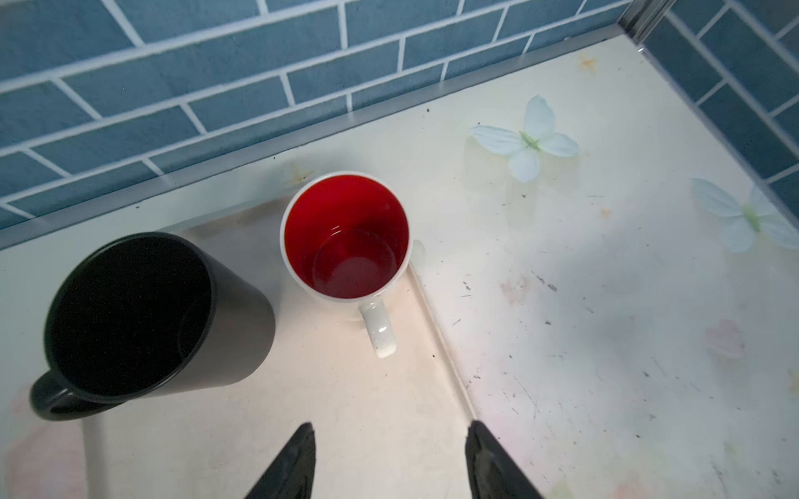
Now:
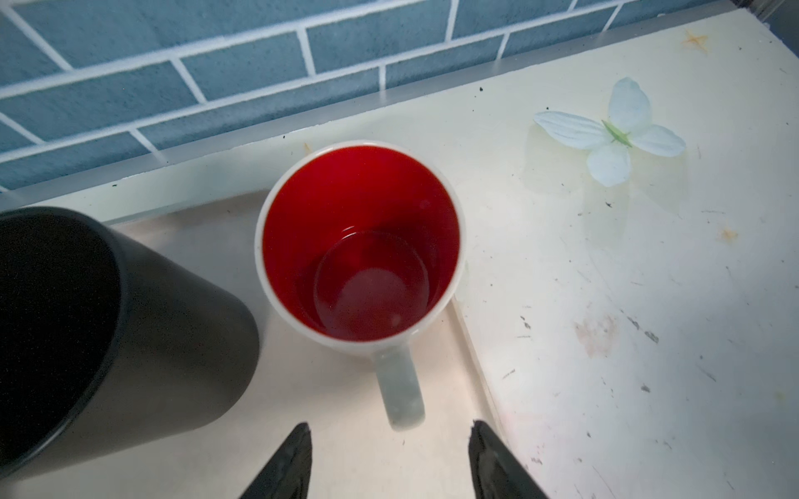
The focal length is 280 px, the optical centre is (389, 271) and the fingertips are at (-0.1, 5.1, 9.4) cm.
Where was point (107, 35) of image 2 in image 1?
[131, 91]
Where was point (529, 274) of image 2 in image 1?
[469, 251]
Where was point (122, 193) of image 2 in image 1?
[145, 213]
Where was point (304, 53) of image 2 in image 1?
[286, 90]
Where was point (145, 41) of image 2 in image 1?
[161, 93]
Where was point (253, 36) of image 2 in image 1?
[245, 82]
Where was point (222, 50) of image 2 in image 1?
[220, 94]
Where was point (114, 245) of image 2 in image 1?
[202, 254]
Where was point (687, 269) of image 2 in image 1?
[576, 239]
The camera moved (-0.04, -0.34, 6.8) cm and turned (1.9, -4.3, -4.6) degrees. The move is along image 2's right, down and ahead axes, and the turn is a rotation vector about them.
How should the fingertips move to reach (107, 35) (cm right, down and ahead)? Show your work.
Same point in image 1: (131, 91)
Lens distortion: small
Without the rotation = (131, 91) rotated by (-1.9, 4.3, 4.6) degrees = (185, 96)
Disparity in x = 185 - 107 = 78 px
Pixels from centre = 185 - 389 = -204 px
Depth = (focal length * move right - pixels from centre * move ahead) / disparity = (280 * (-0.04) - (-204) * 6.8) / 78 = (-11.2 - (-1387.2)) / 78 = 1376 / 78 = 17.6 cm
Right of the camera ≈ -17.6 cm
Down from the camera ≈ -13.9 cm
Offset = (right, down, depth) - fingertips = (-17.6, -13.9, 17.6) - (-0.1, 5.1, 9.4) = (-17.5, -19.0, 8.2) cm
Between the fingers? no
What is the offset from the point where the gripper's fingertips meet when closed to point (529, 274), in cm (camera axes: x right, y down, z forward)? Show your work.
Same point in image 1: (469, 251)
Lens distortion: small
Without the rotation = (469, 251) rotated by (-1.9, 4.3, 4.6) degrees = (493, 267)
Disparity in x = 493 - 529 = -36 px
Pixels from centre = 493 - 389 = 104 px
Depth = (focal length * move right - pixels from centre * move ahead) / disparity = (280 * (-0.04) - 104 * 6.8) / (-36) = (-11.2 - 707.2) / (-36) = -718.4 / (-36) = 20.0 cm
Right of the camera = (x - centre x) * depth / focal length = (529 - 389) * 20.0 / 280 = 10.0 cm
Down from the camera = (y - centre y) * depth / focal length = (274 - 271) * 20.0 / 280 = 0.2 cm
Offset = (right, down, depth) - fingertips = (10.0, 0.2, 20.0) - (-0.1, 5.1, 9.4) = (10.1, -4.9, 10.6) cm
Between the fingers? no
